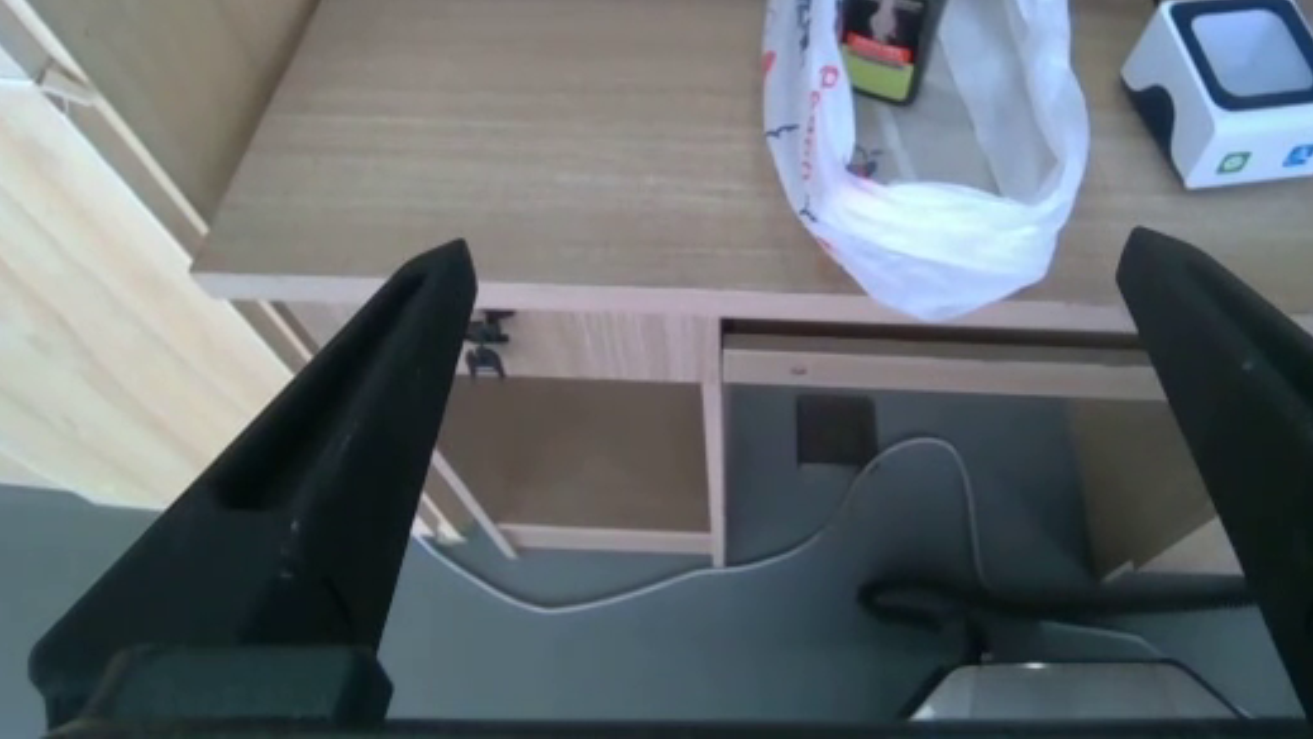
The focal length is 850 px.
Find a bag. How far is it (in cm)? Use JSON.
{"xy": [934, 208], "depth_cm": 40.4}
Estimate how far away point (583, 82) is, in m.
0.568
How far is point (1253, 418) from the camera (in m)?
0.097
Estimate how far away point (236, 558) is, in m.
0.074
